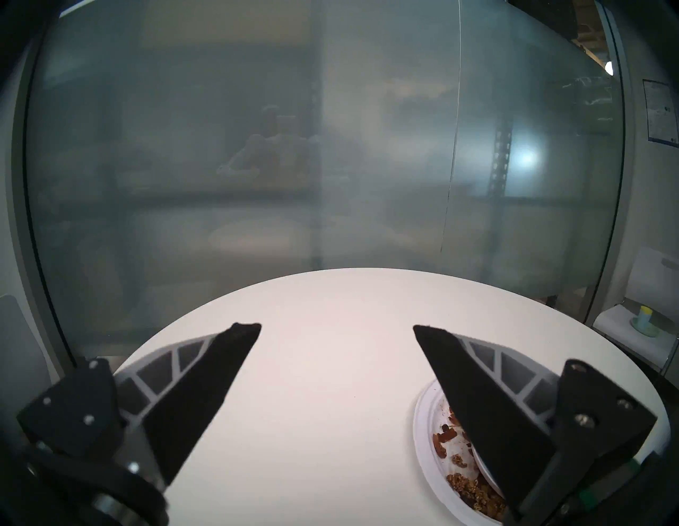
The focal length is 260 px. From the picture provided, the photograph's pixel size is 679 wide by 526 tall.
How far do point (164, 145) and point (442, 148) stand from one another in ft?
2.760

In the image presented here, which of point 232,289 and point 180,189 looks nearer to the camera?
point 180,189

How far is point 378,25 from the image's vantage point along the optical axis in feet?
2.130

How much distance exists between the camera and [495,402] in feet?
0.202

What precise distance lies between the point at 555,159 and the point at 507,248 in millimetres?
451

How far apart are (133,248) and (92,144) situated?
0.318m

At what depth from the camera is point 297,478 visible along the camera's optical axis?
0.748 ft

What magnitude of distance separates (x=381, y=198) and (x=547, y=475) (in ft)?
2.750

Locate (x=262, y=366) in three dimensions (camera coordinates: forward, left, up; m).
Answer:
(0.379, 0.113, -0.159)

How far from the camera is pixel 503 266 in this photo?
42.16 inches

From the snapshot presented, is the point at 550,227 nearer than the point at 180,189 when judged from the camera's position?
No

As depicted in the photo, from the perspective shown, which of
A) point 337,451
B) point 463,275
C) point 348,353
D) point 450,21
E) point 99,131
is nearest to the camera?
point 337,451

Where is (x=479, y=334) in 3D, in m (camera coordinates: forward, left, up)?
(0.468, -0.269, -0.139)

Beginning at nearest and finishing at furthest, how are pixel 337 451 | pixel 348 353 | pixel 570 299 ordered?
pixel 337 451, pixel 348 353, pixel 570 299

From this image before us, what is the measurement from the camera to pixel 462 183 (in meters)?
0.885

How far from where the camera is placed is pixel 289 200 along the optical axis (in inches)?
30.13

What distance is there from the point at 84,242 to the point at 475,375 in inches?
38.77

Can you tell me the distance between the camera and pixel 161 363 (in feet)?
0.233

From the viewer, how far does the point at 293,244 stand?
813mm

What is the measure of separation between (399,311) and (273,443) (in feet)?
1.175

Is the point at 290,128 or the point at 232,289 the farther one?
the point at 232,289

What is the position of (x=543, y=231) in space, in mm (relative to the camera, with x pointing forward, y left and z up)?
(1072, -943, 138)

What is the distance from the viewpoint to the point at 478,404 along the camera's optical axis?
6.7cm
